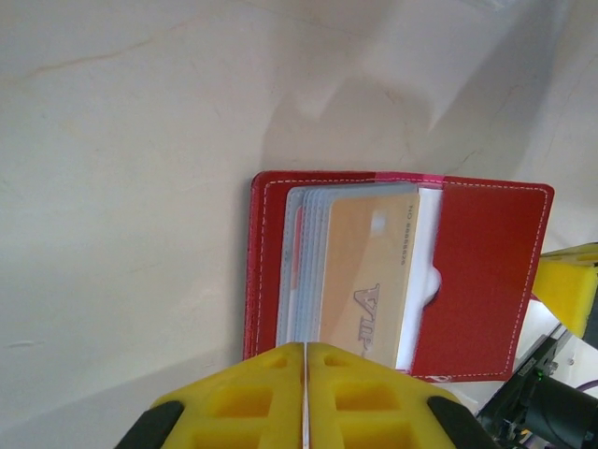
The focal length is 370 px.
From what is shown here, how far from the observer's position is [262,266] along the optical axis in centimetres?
11.1

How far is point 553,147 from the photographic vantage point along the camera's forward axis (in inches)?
11.64

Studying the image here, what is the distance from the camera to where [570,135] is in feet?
1.049

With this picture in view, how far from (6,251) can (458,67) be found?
18.4cm

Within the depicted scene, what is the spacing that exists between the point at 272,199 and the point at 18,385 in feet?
0.243

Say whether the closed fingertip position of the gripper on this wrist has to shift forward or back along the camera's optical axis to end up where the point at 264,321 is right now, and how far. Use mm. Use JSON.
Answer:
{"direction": "forward", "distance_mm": 22}

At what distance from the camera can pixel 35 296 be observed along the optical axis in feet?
0.258

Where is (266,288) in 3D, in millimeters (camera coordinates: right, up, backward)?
(-10, -20, -113)

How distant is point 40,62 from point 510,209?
0.161m

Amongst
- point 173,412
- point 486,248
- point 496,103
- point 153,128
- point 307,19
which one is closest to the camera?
point 173,412

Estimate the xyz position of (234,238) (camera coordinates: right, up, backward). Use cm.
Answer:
(-1.9, -0.4, -11.0)

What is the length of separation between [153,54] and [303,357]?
0.076 metres

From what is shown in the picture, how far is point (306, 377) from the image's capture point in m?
0.073

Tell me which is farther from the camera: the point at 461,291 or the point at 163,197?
the point at 461,291

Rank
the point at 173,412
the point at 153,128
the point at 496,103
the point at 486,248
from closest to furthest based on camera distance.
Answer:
the point at 173,412, the point at 153,128, the point at 486,248, the point at 496,103

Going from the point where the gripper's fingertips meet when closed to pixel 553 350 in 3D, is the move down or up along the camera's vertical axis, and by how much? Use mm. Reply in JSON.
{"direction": "down", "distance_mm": 126}

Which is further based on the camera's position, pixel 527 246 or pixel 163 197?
pixel 527 246

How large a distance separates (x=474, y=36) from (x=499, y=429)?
373 millimetres

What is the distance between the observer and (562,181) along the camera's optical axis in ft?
1.101

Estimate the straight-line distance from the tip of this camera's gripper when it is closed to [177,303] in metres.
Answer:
0.039

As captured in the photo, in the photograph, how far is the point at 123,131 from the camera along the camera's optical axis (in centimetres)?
8.3

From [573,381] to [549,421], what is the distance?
1.197 feet

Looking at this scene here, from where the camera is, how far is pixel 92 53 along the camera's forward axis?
0.075 metres

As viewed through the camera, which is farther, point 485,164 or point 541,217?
point 485,164

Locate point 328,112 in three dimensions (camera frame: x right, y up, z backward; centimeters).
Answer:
(1.0, 3.7, -12.3)

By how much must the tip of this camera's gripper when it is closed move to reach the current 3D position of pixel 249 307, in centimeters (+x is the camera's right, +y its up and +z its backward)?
(-1.7, 0.9, -2.0)

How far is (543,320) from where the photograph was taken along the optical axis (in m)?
0.425
